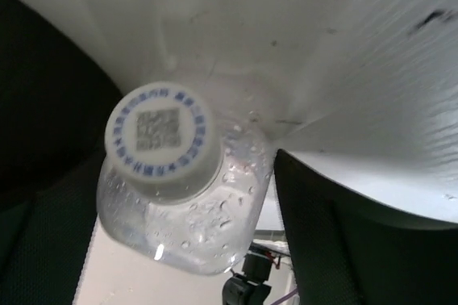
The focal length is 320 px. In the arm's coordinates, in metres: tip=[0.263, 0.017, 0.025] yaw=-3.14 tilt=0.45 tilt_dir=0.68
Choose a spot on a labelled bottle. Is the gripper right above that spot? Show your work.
Labelled bottle: at (186, 169)
Where the gripper would land: (204, 122)
Gap right in the image ≈ 0.008 m, after correcting for the viewing angle (in raw pixels, the point is left of the landing spot)
Gap up in the image ≈ 0.059 m, after correcting for the viewing angle (in raw pixels, the point is below the landing spot)
Image right, in the arm's axes = (cos(yaw), sin(yaw)) = (cos(-3.14), sin(-3.14)) = (-1.000, -0.002)
Image up, in the arm's axes = (-sin(yaw), cos(yaw)) = (0.002, -1.000)
Move = gap right · image right + gap up · image up = 0.008 · (-1.000, -0.002) + 0.059 · (0.002, -1.000) = (-0.008, -0.059) m
New position = tip + move = (0.263, 0.017) + (-0.008, -0.059) = (0.255, -0.042) m
Distance to move = √((-0.008)² + (-0.059)²) = 0.060 m
Lined up (within 0.02 m)? 0.060 ≥ 0.02, so no
